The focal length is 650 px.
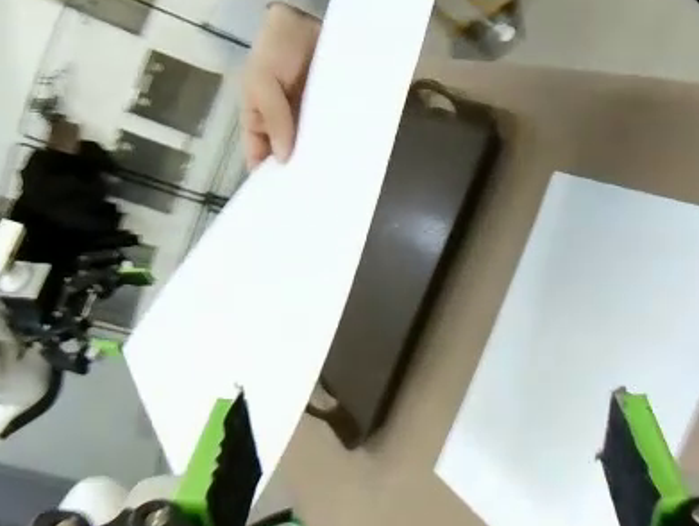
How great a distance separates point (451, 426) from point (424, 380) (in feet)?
0.216

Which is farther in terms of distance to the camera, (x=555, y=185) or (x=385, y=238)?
(x=385, y=238)

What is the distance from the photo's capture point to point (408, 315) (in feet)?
2.224

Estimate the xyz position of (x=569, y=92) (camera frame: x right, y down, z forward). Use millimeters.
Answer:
(200, -156, 552)

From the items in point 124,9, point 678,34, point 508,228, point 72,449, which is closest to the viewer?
point 508,228

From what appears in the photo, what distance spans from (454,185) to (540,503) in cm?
33.7

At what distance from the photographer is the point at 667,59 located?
1481 mm

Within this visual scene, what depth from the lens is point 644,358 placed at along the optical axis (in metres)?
0.419

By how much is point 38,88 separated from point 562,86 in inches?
148.10

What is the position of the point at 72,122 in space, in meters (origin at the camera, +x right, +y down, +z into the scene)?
(-1.717, -0.822, 3.658)

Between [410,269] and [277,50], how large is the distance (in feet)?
1.099

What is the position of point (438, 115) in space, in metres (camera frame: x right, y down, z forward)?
(0.102, -0.170, 0.726)

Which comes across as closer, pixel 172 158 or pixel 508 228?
pixel 508 228

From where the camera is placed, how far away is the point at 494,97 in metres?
0.646

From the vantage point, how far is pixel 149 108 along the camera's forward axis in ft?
12.294

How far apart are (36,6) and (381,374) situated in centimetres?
374.4

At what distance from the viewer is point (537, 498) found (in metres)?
0.472

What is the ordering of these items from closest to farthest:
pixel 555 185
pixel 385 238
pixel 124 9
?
pixel 555 185 < pixel 385 238 < pixel 124 9

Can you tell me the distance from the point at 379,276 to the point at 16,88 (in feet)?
12.031

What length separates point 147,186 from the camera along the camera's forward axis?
3894 mm

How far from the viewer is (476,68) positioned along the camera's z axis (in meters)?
0.687

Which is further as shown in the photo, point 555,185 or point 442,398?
point 442,398

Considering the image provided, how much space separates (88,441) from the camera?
4.243m
